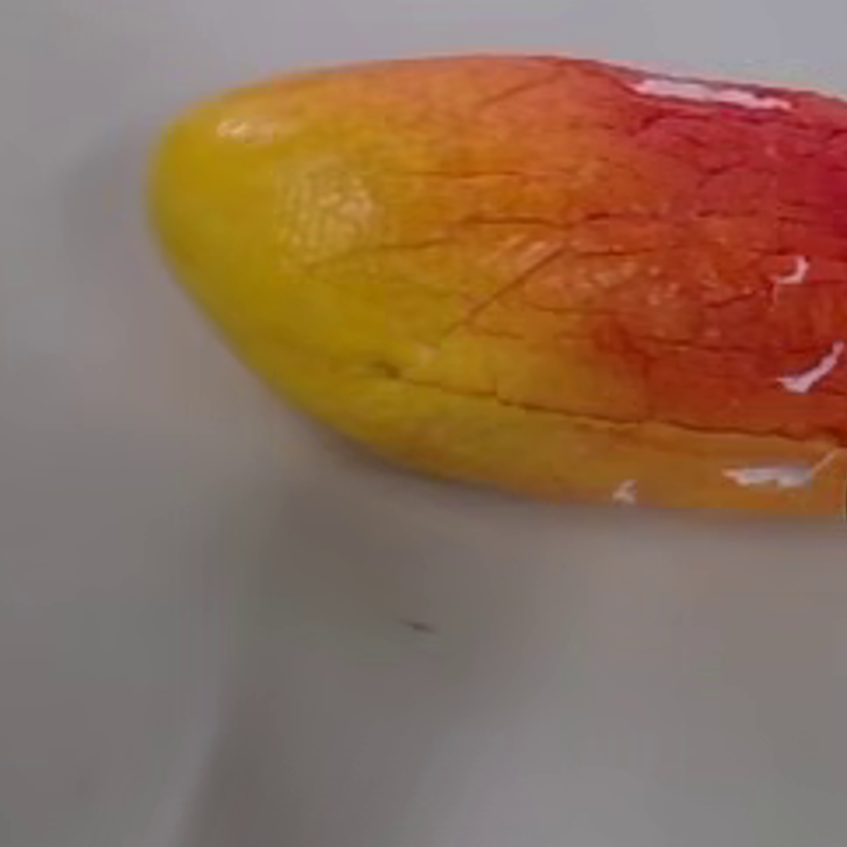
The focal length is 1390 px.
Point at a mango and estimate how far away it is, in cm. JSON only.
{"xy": [624, 278], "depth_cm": 14.0}
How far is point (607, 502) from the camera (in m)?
0.166
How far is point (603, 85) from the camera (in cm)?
15.5
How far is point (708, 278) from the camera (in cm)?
14.0
